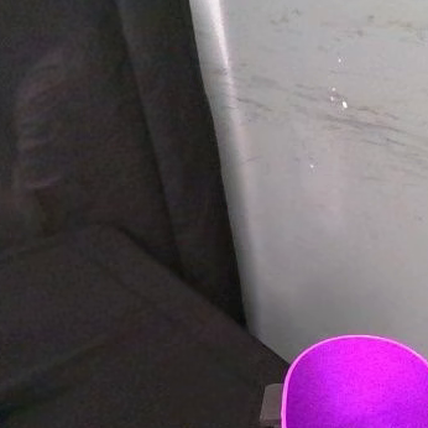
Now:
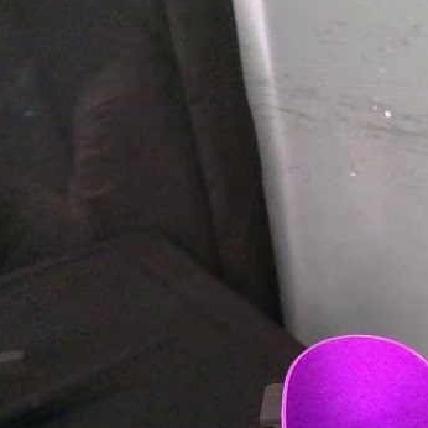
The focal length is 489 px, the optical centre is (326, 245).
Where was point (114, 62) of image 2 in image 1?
[59, 48]
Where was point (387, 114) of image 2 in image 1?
[344, 105]
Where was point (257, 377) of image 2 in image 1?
[215, 375]
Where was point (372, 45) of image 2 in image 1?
[329, 34]
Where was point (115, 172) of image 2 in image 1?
[64, 163]
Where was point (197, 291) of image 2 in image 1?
[150, 286]
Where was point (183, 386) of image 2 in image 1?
[133, 385]
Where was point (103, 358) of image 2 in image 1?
[49, 357]
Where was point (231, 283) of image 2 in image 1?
[190, 277]
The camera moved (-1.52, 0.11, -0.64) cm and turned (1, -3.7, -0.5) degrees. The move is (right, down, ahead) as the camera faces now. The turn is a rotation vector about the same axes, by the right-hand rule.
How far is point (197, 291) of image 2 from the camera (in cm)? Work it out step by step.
Same point in image 1: (150, 286)
Lens distortion: small
With the camera's turn undone = (150, 286) rotated by (-1, 3.7, 0.5) degrees = (184, 292)
Shift in x = 184 - 197 = -13 px
Pixels from centre = 184 - 326 = -142 px
Depth = (focal length * move right - pixels from centre * move ahead) / shift = (489 * (-1.52) - (-142) * (-0.64)) / (-13) = (-743.28 - 90.88) / (-13) = -834.16 / (-13) = 64.2 cm
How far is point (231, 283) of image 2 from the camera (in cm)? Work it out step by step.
Same point in image 1: (190, 277)
Lens distortion: small
With the camera's turn undone = (190, 277) rotated by (-1, 3.7, 0.5) degrees = (223, 284)
Shift in x = 223 - 231 = -8 px, too small to triangulate
Depth by eye ≈ 96.6 cm
